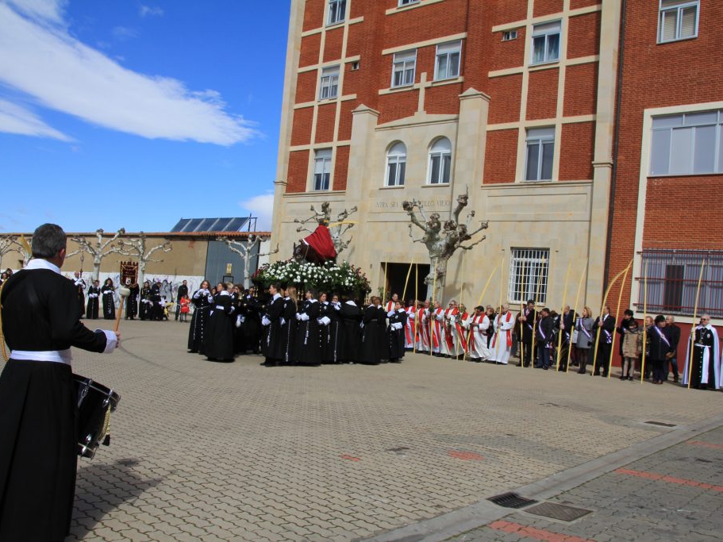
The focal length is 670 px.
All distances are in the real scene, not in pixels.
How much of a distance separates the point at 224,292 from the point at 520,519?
10846 mm

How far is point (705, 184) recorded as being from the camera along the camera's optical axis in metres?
19.6

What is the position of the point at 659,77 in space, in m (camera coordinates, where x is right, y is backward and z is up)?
(9.23, -20.80, 6.01)

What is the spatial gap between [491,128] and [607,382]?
11.8 meters

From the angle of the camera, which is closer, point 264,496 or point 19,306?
point 19,306

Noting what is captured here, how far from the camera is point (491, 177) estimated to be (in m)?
24.4

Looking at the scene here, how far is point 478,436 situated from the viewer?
27.3 ft

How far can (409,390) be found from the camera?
12.3m

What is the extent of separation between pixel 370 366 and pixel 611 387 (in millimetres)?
5570

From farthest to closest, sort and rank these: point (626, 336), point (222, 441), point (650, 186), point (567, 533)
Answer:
1. point (650, 186)
2. point (626, 336)
3. point (222, 441)
4. point (567, 533)

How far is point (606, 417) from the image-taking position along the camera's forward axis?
1056 centimetres

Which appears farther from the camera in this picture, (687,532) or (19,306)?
(687,532)

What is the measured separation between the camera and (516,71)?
24.1 metres

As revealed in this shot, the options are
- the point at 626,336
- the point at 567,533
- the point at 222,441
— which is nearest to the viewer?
the point at 567,533

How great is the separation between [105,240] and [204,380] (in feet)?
123

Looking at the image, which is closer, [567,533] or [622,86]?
[567,533]

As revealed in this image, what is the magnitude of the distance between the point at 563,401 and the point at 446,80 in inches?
670

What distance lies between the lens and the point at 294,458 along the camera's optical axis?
673 centimetres

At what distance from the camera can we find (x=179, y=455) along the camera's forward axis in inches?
259

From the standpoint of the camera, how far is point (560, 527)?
17.1 ft

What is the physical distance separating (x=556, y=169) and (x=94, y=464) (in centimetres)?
1965

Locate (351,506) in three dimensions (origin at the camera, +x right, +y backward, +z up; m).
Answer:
(-0.08, -5.37, -1.89)

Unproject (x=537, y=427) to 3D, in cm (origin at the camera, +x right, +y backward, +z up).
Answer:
(244, -926, -216)
